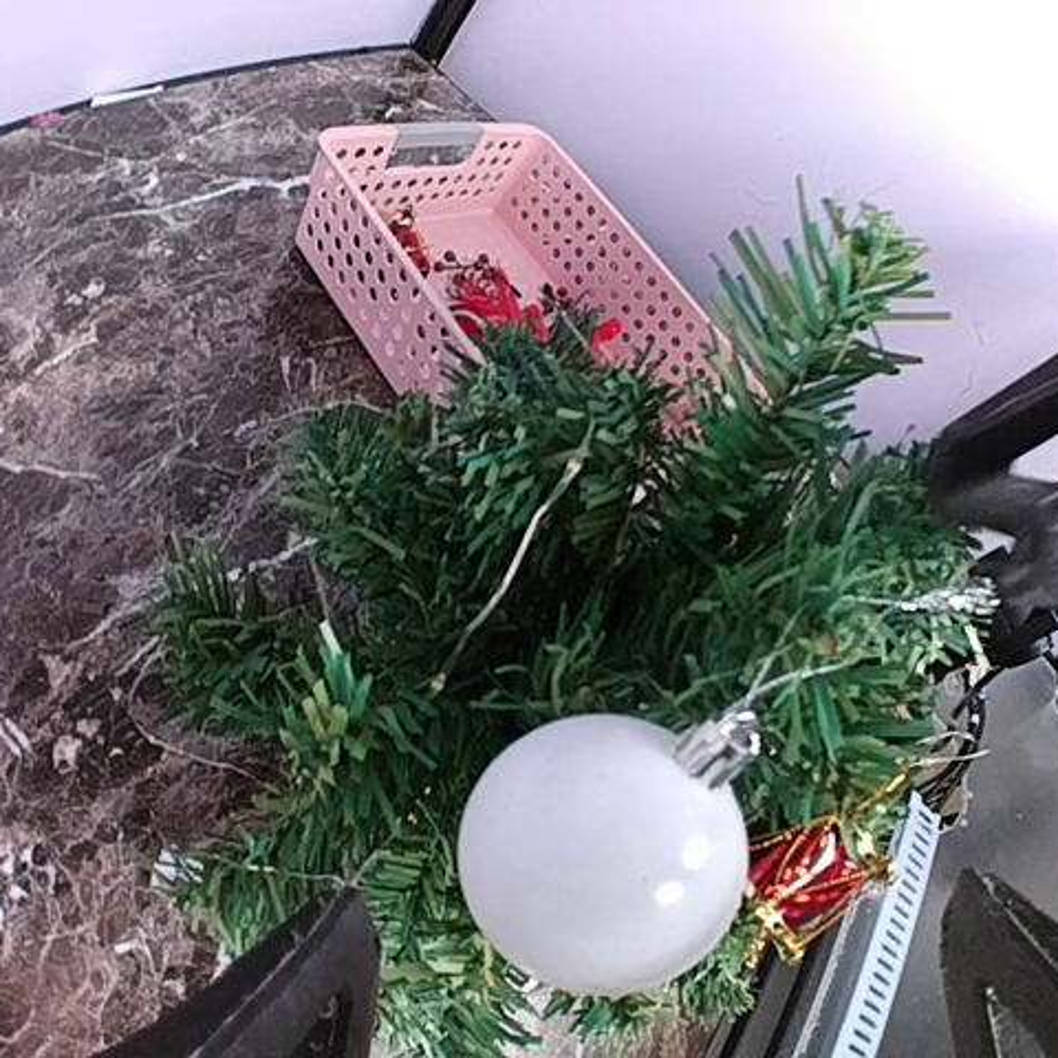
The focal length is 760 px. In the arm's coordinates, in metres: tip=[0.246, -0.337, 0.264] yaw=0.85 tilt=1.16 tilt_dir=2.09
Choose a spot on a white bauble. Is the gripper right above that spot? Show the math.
White bauble: pixel (602, 858)
Going straight down, the gripper lands at: (605, 941)
Error right in the image ≈ -0.003 m
Error up in the image ≈ 0.012 m
Image right, in the arm's axes = (cos(yaw), sin(yaw)) = (cos(0.85), sin(0.85)) = (0.660, 0.751)
Image up, in the arm's axes = (-sin(yaw), cos(yaw)) = (-0.751, 0.660)
Move = error right × image right + error up × image up = -0.003 × (0.660, 0.751) + 0.012 × (-0.751, 0.660) = (-0.011, 0.006) m
Goal = tip + move = (0.246, -0.337) + (-0.011, 0.006) = (0.235, -0.331) m
Length of the move = √((-0.011)² + 0.006²) = 0.013 m
Lined up (within 0.02 m)? 0.013 < 0.02, so yes
